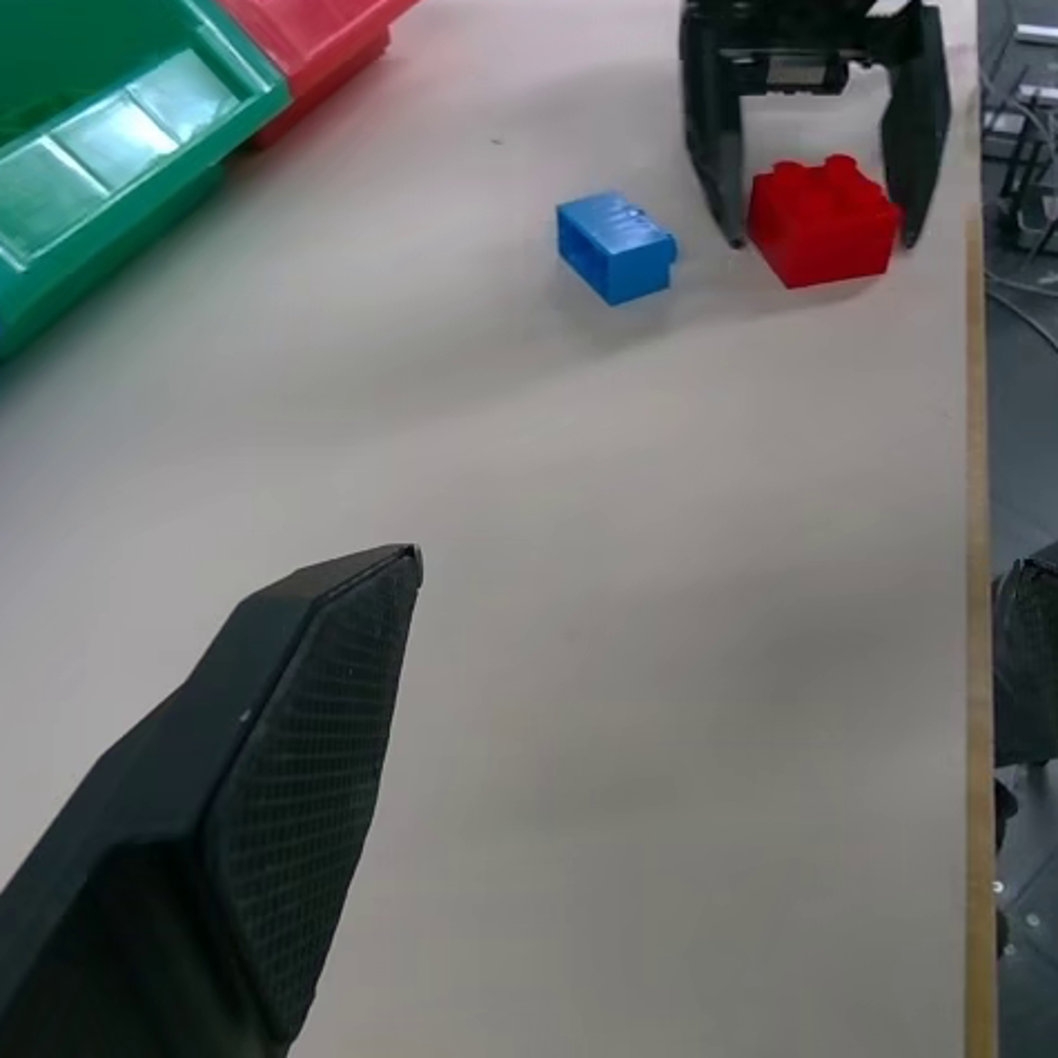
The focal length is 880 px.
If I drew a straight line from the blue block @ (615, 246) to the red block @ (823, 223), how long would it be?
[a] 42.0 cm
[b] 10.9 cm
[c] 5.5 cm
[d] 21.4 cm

[c]

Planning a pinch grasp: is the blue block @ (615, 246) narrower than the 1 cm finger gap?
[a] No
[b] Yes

[a]

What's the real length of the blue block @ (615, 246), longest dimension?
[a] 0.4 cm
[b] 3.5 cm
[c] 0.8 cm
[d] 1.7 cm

[b]

